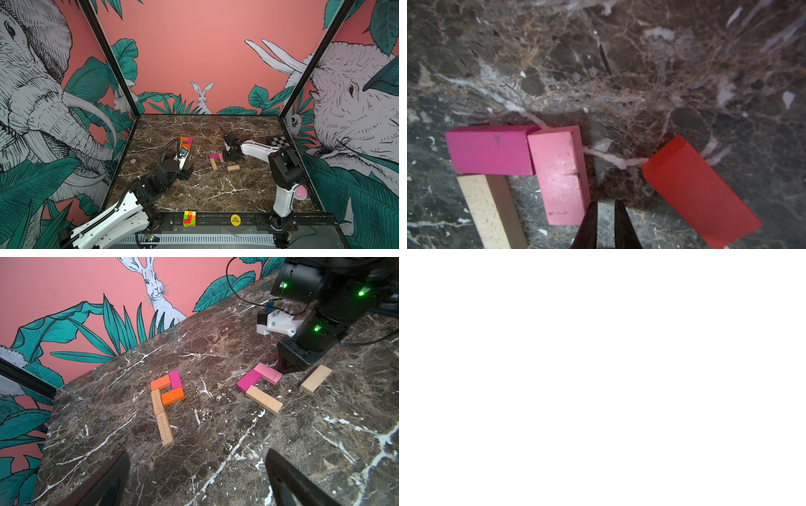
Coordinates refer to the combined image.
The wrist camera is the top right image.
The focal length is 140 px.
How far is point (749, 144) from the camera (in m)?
0.081
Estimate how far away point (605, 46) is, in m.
0.081
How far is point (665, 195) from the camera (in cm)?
8.0
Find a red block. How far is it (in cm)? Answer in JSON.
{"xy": [698, 191], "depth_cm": 7.7}
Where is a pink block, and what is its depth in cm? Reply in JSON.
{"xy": [562, 174], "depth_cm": 8.6}
